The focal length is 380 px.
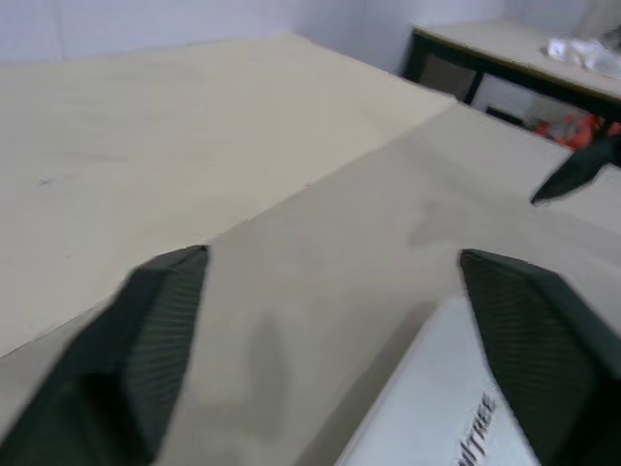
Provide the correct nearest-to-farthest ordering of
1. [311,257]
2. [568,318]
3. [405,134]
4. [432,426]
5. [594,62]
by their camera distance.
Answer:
[568,318] < [432,426] < [311,257] < [405,134] < [594,62]

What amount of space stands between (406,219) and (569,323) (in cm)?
28.4

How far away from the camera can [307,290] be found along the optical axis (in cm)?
25.2

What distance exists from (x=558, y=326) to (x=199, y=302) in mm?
75

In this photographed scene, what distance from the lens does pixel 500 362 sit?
0.268 feet

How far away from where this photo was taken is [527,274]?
0.07 m

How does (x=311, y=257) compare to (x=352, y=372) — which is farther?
(x=311, y=257)

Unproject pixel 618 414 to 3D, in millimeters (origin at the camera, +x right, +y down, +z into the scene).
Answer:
(46, 27, 56)

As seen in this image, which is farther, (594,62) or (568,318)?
(594,62)

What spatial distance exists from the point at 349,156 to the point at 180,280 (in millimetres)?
354

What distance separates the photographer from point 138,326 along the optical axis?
6.2 centimetres

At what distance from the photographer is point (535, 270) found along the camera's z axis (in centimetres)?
7.6

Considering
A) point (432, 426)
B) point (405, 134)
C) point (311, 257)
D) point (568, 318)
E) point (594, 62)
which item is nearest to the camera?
point (568, 318)

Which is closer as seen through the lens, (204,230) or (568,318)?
(568,318)

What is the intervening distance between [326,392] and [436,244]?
17.6 cm

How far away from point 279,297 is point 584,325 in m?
0.19

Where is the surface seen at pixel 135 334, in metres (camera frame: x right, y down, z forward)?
(-0.028, 0.016, 0.061)

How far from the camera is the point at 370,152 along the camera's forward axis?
1.407 ft

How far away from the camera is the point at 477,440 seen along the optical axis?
168 millimetres

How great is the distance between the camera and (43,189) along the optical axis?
0.28 meters

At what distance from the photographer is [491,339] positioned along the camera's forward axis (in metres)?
0.09

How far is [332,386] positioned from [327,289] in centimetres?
7.0

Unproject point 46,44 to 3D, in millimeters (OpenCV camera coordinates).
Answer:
(-310, -224, 444)
